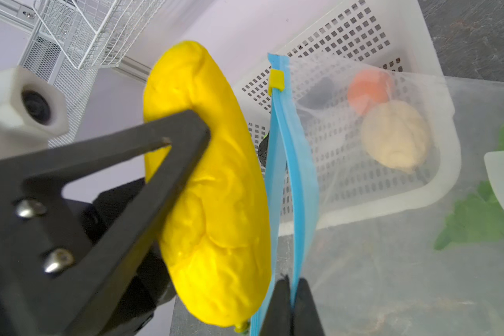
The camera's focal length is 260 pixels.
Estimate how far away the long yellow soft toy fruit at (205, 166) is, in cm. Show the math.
Real span ~ 11.6 cm
Edges: (191, 41), (225, 327)
Span in pixels = sqrt((225 - 191)**2 + (327 - 41)**2) = 288 px
Distance from the camera = focal length * real span / span in pixels = 260 * 11.6 / 288 = 10.5 cm
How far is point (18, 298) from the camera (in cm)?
7.5
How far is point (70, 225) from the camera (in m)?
0.095
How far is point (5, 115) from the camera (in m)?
0.128
